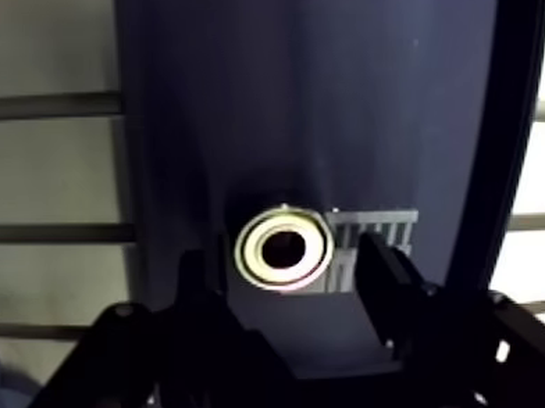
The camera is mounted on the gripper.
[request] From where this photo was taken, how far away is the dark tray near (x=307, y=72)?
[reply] 0.165 meters.
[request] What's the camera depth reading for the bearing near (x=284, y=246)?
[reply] 0.183 meters.
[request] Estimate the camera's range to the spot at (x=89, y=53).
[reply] 0.157 meters.
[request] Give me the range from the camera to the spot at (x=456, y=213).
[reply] 0.198 meters.
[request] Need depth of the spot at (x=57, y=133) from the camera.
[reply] 0.168 meters.
